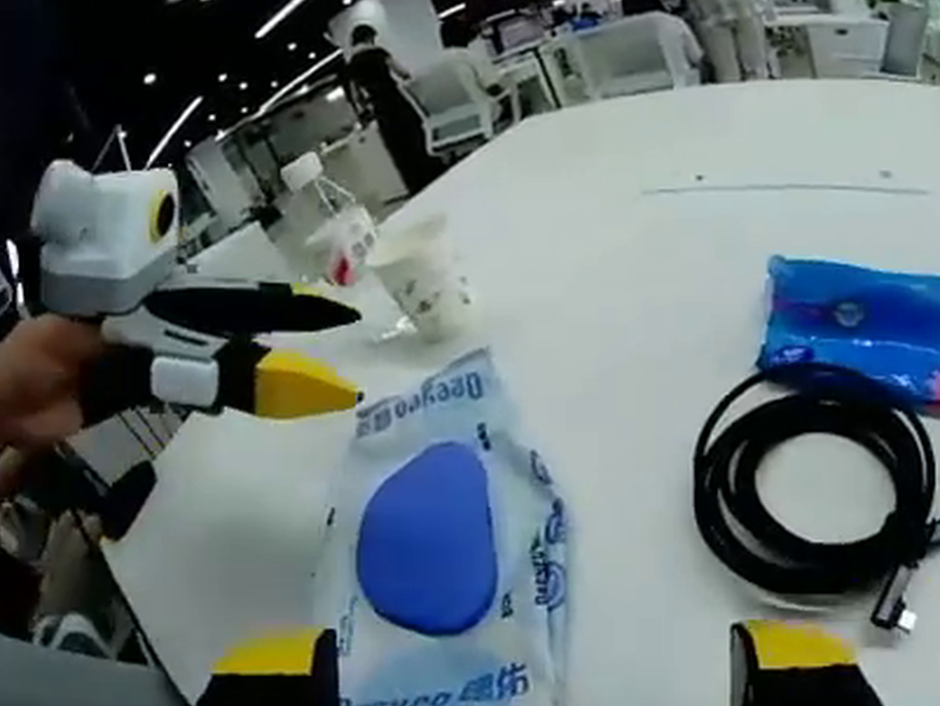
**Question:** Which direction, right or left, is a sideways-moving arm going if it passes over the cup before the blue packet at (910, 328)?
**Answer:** Right.

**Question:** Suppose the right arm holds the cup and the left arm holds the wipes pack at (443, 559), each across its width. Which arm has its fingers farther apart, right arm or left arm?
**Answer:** Left arm.

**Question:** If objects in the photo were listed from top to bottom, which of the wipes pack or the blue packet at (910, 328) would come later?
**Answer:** The wipes pack.

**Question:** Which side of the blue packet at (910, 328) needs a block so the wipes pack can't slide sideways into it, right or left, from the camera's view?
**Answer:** Left.

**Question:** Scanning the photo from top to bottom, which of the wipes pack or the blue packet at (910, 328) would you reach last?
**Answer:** The wipes pack.

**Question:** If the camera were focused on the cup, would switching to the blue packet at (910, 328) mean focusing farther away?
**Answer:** No.

